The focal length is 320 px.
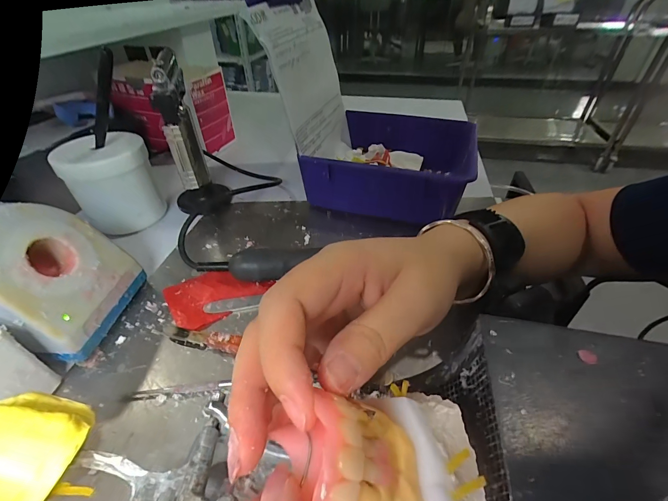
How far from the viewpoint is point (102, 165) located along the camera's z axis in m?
0.292

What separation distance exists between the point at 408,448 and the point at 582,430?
0.196 ft

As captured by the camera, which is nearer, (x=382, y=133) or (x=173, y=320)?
(x=173, y=320)

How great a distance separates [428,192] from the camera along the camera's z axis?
299 millimetres

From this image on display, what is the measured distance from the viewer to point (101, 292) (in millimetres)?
234

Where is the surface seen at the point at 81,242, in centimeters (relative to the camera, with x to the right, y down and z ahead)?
(-18.4, -0.6, 23.3)

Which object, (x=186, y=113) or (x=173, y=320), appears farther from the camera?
(x=186, y=113)

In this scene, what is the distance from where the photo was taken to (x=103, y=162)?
0.957 feet

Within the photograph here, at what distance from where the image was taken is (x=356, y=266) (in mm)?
133

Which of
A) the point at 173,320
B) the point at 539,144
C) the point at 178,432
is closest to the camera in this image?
the point at 178,432

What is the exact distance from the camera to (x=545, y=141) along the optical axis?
6.902ft

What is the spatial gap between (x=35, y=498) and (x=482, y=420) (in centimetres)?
18.3

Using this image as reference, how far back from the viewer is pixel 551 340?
0.133m

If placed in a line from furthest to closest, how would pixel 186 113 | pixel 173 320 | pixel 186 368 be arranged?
pixel 186 113, pixel 173 320, pixel 186 368

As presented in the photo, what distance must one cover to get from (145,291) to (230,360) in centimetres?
11.2

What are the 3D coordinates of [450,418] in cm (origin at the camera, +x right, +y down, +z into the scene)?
(4.3, 6.2, 11.7)

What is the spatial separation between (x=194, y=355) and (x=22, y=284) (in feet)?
0.363

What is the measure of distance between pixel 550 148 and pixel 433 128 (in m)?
2.169

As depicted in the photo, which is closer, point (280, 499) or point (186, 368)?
point (280, 499)

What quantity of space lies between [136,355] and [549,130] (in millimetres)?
2637

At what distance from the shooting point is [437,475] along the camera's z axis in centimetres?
9.9

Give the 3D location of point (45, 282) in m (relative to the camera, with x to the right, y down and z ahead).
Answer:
(-0.186, 0.021, 0.206)

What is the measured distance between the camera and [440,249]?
0.173m
